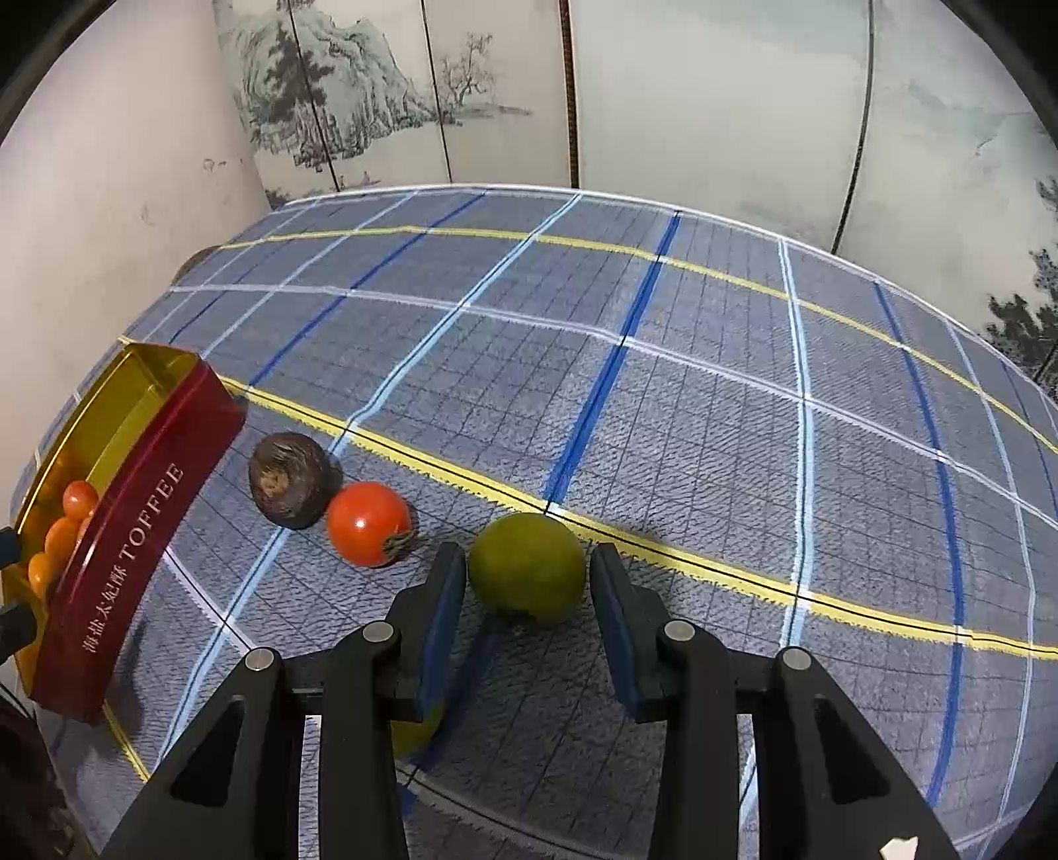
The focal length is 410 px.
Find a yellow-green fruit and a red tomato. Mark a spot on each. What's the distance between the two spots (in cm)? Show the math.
Yellow-green fruit: pixel (527, 562), depth ≈ 10.8 cm
Red tomato: pixel (369, 520), depth ≈ 12.8 cm
Gap in the image plane ≈ 5.3 cm
Depth gap = 12.8 − 10.8 = 2.0 cm
Total distance = √(gap in the image plane² + depth gap²) = √(5.3² + 2.0²) = 5.7 cm
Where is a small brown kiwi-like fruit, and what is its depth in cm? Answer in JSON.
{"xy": [291, 473], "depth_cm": 14.5}
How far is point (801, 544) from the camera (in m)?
0.130
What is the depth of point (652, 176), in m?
0.573
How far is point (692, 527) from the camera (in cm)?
14.2
